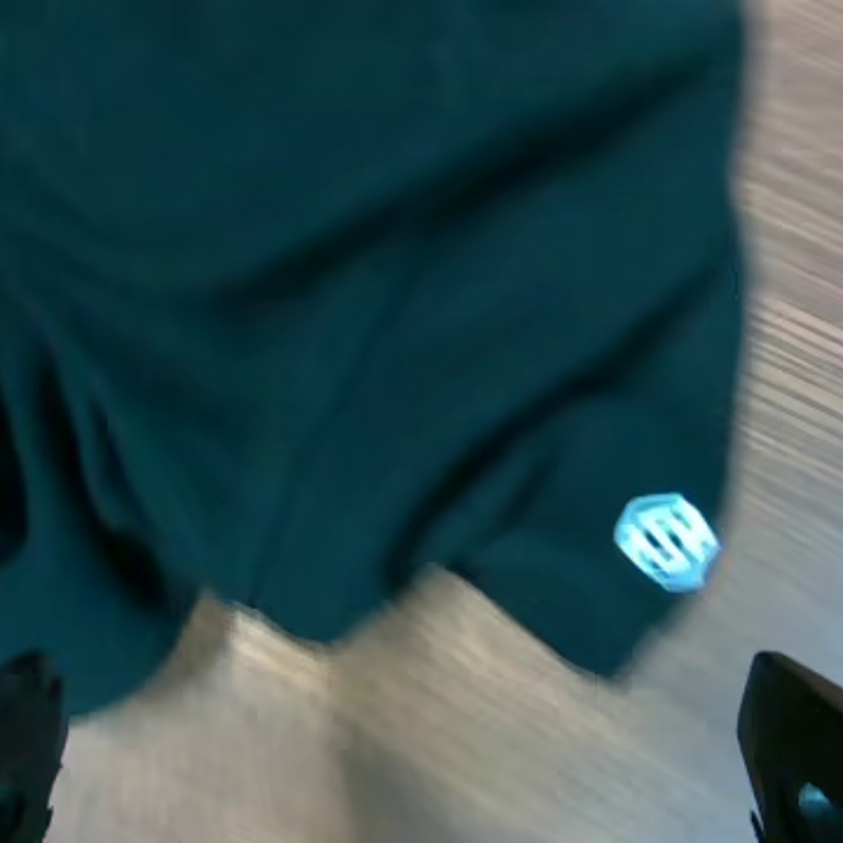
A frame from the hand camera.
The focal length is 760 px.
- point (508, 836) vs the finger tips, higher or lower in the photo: Lower
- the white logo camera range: 15cm
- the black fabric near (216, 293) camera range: 13cm
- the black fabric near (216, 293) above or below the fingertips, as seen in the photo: Above
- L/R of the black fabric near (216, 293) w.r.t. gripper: Left
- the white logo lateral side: Right
